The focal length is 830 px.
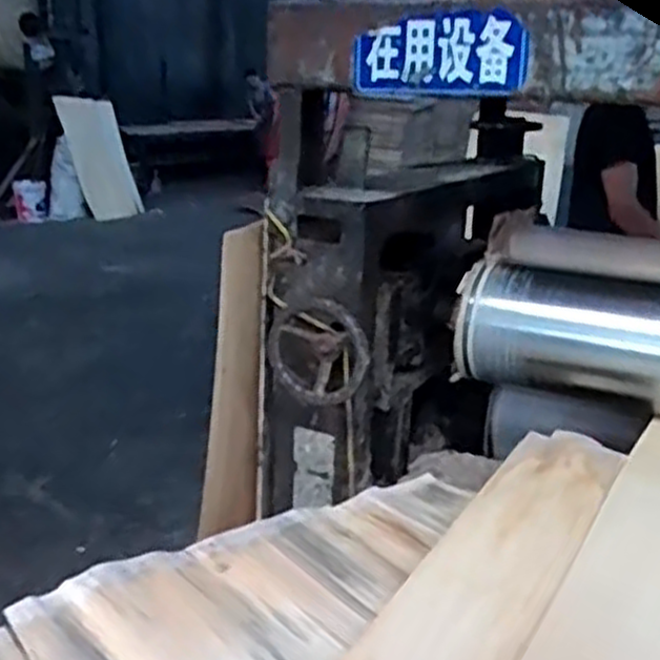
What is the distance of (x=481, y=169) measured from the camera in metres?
1.592

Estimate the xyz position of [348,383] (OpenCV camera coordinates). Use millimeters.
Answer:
(26, 77, 1189)

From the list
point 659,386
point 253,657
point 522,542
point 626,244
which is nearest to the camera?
point 253,657

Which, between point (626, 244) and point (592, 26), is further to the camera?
point (626, 244)

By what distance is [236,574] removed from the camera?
3.116ft

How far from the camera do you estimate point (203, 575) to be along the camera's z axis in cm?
93.8

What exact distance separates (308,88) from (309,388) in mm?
427

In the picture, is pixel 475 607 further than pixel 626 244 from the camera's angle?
No

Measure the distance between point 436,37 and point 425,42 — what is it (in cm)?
1.6

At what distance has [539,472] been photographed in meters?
1.077

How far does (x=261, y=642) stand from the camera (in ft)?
2.793

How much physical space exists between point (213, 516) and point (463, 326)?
51.9 cm

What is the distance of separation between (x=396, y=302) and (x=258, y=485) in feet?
1.269

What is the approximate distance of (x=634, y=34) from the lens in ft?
3.126

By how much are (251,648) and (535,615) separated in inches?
11.59

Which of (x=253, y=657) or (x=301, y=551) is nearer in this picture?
(x=253, y=657)

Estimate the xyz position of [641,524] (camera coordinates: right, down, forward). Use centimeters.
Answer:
(36.9, 23.1, 96.0)

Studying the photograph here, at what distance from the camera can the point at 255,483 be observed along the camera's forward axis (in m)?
1.396

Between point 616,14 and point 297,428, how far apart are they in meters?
0.736

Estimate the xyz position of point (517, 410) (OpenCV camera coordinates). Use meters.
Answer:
(0.342, 0.147, 1.496)

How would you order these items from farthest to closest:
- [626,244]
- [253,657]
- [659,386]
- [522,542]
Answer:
[626,244], [659,386], [522,542], [253,657]

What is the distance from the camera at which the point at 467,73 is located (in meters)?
1.054

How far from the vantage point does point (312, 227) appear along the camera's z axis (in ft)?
4.011
